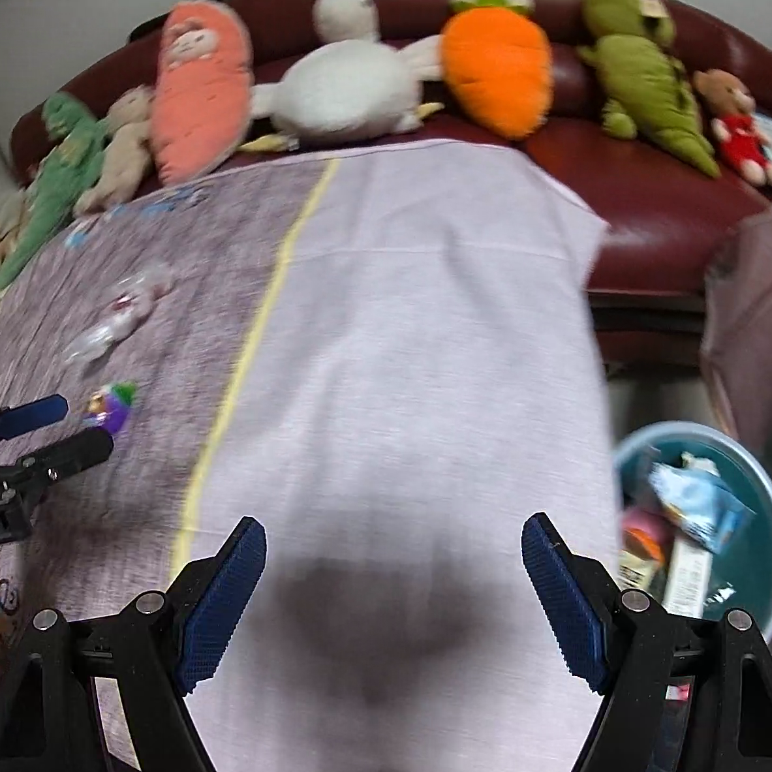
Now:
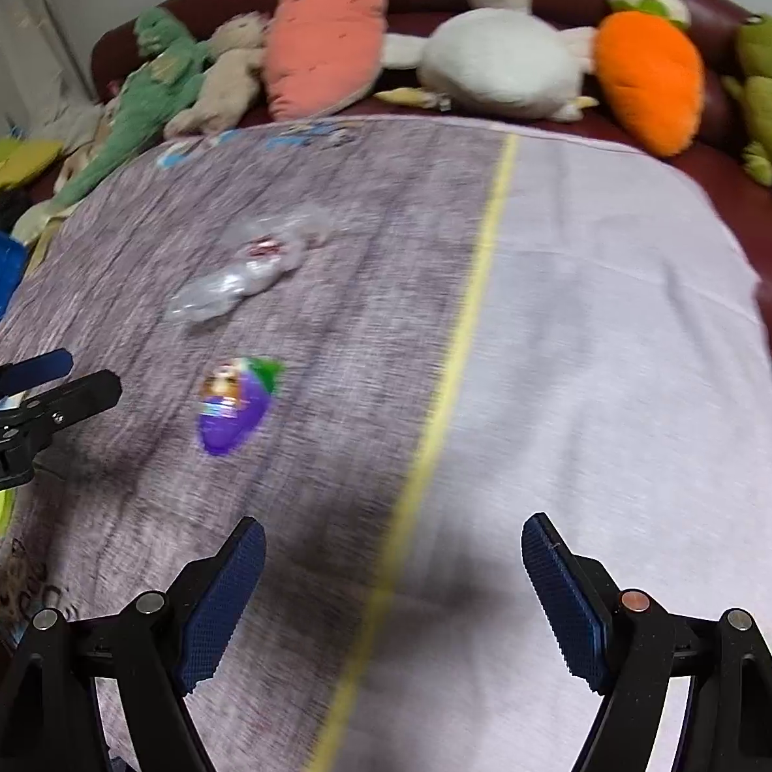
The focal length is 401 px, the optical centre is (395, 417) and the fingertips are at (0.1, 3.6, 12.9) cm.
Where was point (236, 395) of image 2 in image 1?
[104, 410]
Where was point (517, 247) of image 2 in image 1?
[309, 256]
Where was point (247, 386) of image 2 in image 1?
[110, 402]
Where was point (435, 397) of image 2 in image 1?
[229, 385]
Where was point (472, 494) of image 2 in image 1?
[246, 447]
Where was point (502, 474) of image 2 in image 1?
[268, 430]
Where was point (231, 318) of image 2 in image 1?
[108, 359]
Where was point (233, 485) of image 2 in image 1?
[104, 473]
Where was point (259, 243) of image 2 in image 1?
[119, 299]
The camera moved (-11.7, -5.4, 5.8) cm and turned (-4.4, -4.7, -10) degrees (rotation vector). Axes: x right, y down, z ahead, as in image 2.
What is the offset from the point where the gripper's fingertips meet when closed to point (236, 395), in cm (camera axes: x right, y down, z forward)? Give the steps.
Match in image 1: (104, 410)
Lens distortion: too large to triangulate
Estimated depth ≈ 22.3 cm
Right of the camera ≈ -9.3 cm
Down from the camera ≈ -1.3 cm
Offset = (right, down, depth) - fingertips = (-9.3, -1.3, 22.3) - (0.1, 3.6, 12.9) = (-9.4, -4.9, 9.4) cm
If I closed now, would that point be between the fingertips? no
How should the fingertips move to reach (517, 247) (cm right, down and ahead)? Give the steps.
Match in image 1: (309, 256)
Lens distortion: too large to triangulate
Estimated depth ≈ 28.0 cm
Right of the camera ≈ 9.5 cm
Down from the camera ≈ -13.2 cm
Offset = (right, down, depth) - fingertips = (9.5, -13.2, 28.0) - (0.1, 3.6, 12.9) = (9.4, -16.8, 15.1) cm
If I closed now, would that point be between the fingertips? no
